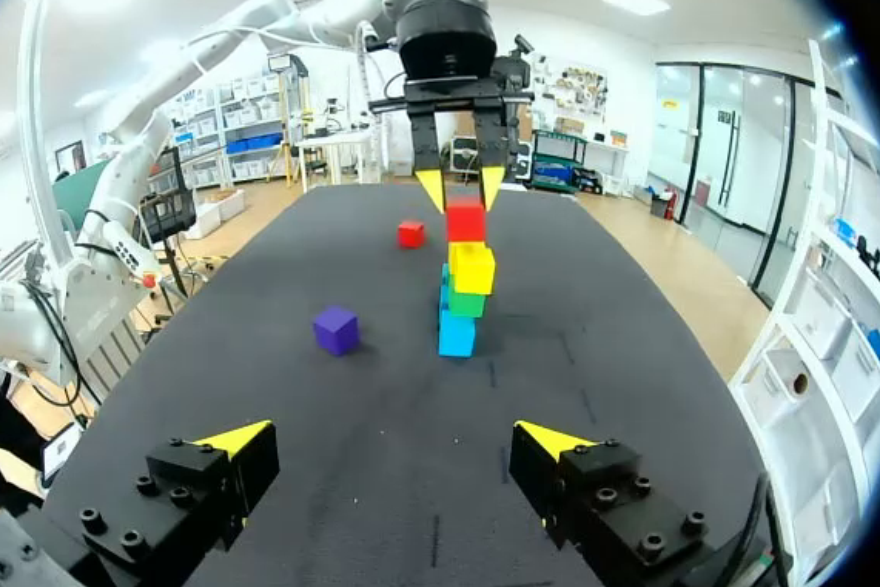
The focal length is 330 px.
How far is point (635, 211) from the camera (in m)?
3.32
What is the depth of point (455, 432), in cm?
22.9
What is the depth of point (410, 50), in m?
0.16
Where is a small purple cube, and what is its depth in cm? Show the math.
Position in the image: (336, 327)
Endpoints: (335, 307), (335, 355)
Span in the image = 355 − 307 = 48 px
Actual span ≈ 4.4 cm
Distance from the camera = focal length × actual span ÷ span in the image = 330 × 4.4 ÷ 48 = 30.3 cm
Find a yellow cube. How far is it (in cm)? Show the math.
Position in the image: (473, 261)
Endpoints: (450, 268), (495, 268)
Span in the image = 495 − 450 = 45 px
Actual span ≈ 3.7 cm
Distance from the camera = focal length × actual span ÷ span in the image = 330 × 3.7 ÷ 45 = 27.1 cm
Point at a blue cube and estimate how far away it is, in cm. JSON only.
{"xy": [455, 342], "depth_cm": 28.7}
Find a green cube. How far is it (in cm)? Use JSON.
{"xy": [463, 304], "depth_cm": 27.2}
